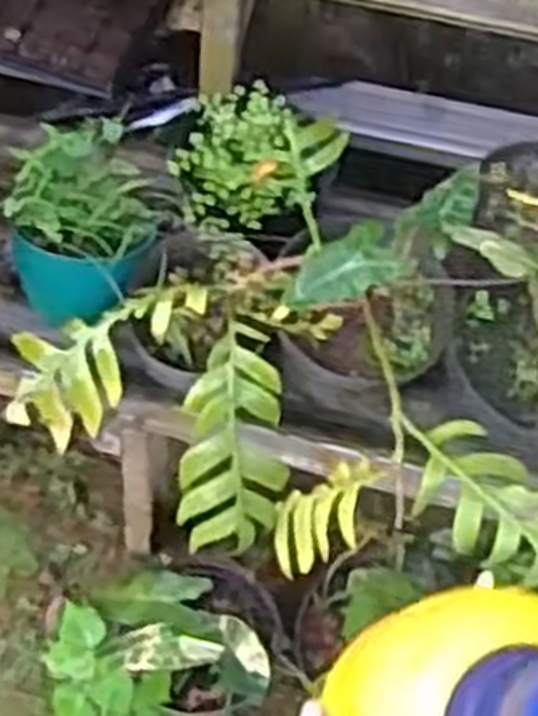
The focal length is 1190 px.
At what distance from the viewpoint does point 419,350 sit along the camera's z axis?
1.172 meters

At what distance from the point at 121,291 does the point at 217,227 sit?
0.117 meters

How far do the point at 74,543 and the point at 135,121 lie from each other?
0.579 m

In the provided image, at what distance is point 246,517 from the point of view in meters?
1.154

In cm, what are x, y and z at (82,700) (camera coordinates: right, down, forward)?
(-21.1, 38.6, 134.0)

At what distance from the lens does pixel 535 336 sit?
1.137 m

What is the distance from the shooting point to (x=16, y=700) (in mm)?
1557

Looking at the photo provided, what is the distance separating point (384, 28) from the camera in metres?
2.054

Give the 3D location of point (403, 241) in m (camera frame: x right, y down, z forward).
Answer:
(0.118, -0.104, 1.066)

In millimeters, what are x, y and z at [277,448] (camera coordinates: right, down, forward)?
(7, 91, 1201)

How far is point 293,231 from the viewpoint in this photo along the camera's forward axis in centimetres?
118.1

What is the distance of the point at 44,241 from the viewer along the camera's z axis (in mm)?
1164

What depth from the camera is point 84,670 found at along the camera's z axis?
1340mm

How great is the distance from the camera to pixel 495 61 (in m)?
2.160

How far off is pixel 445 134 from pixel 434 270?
266 mm
